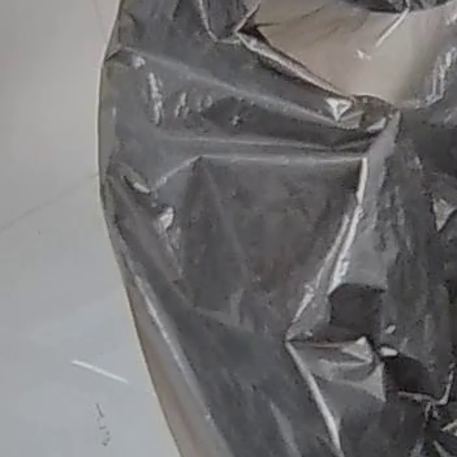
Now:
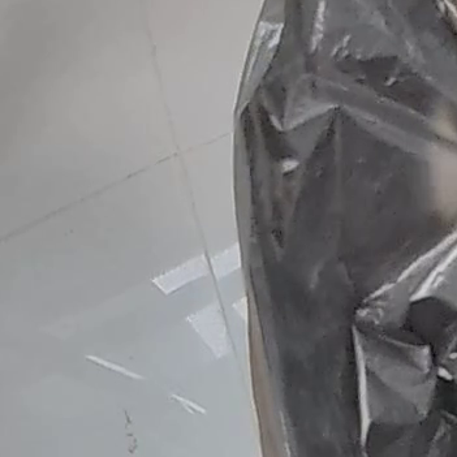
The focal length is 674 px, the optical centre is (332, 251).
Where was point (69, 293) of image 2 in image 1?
[42, 295]
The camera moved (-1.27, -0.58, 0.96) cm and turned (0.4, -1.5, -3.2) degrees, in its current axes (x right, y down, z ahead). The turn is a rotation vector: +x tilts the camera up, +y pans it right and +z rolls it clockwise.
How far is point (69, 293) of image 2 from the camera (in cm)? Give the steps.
Same point in image 1: (42, 295)
Lens distortion: too large to triangulate
Estimated depth ≈ 45.1 cm
